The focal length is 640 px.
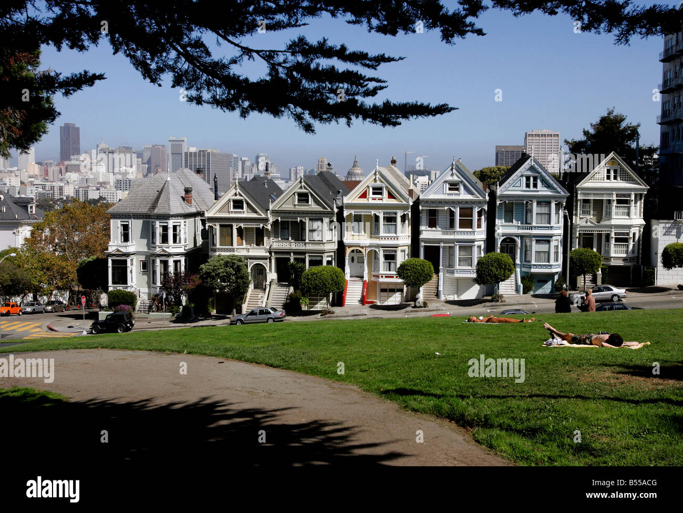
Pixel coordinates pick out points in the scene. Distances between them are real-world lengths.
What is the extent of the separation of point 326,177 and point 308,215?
10122mm

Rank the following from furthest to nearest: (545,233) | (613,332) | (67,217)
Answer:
(67,217) → (545,233) → (613,332)

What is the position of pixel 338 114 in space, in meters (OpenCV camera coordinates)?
(-0.06, -2.52, 11.41)

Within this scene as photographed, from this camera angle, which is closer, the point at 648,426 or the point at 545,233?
the point at 648,426

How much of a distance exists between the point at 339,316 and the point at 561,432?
35.4m

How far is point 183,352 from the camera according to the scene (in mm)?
25406

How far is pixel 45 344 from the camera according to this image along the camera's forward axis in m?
31.5

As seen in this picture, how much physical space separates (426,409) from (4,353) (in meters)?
22.9

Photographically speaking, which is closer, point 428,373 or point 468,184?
point 428,373

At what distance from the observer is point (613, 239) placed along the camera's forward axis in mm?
53250

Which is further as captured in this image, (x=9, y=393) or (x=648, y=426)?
(x=9, y=393)

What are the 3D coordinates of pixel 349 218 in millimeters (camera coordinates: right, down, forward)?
(646, -3209, 54562)

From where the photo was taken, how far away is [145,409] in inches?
634

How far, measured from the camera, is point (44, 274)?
6888 cm

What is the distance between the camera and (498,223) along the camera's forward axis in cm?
5372

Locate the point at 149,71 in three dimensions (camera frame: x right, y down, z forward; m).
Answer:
(-3.76, -3.62, 12.59)

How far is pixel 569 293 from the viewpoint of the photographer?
50312 millimetres

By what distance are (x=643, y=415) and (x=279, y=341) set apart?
16.0 m

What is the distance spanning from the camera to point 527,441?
12.6 metres

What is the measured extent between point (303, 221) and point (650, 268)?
94.6 ft

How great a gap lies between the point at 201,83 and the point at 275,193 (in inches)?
2027

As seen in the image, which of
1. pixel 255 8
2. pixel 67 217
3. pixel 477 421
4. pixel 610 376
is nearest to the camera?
pixel 255 8

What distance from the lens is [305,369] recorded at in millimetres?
20672
